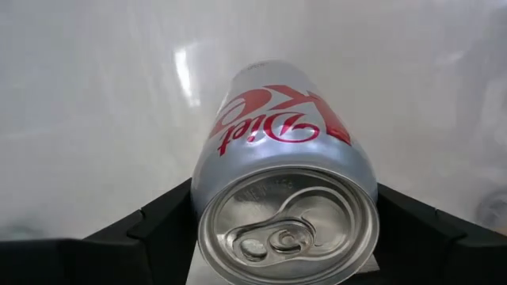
From the end effector fingertips to the Diet Coke can @ (282,190) it is 2.9 cm.
